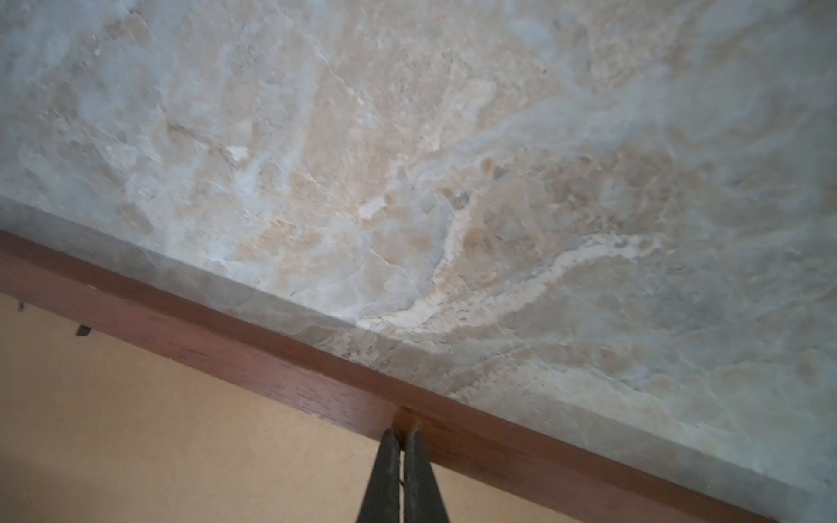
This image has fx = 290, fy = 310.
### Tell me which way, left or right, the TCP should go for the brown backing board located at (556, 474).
right

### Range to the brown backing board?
92 mm

